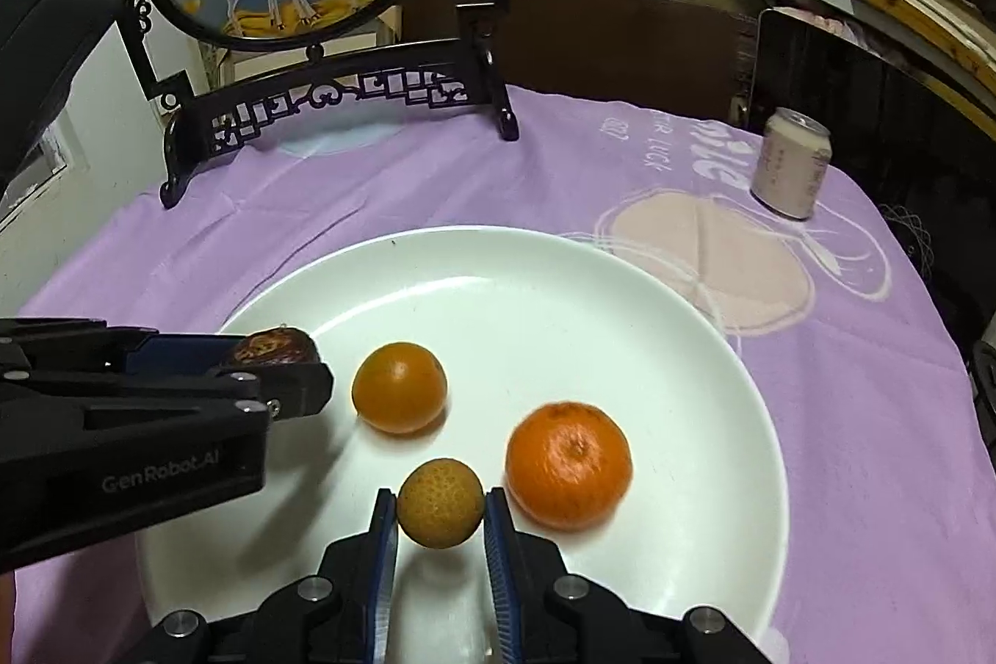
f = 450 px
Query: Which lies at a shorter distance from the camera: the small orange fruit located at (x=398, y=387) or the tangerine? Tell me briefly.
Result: That would be the tangerine.
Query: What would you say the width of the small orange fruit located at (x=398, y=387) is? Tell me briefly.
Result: Something like 1.5 inches.
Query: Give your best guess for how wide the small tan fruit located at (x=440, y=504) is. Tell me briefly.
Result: Just about 0.9 inches.
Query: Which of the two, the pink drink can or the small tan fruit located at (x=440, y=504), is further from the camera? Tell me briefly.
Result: The pink drink can lies farther out.
